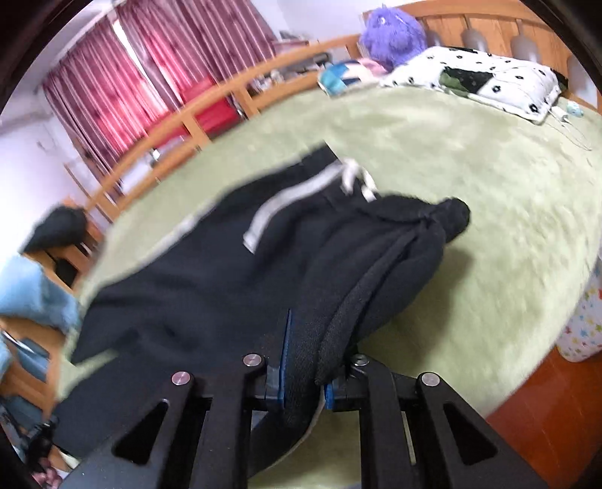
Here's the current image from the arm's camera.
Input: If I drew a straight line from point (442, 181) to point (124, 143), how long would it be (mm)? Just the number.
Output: 2675
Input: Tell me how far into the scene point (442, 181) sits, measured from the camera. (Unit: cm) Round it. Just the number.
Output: 26
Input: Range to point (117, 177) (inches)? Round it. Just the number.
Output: 33
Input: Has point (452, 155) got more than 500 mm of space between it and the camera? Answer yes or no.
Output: no
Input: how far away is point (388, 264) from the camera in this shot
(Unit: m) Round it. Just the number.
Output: 0.12
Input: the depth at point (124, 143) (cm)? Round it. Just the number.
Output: 162
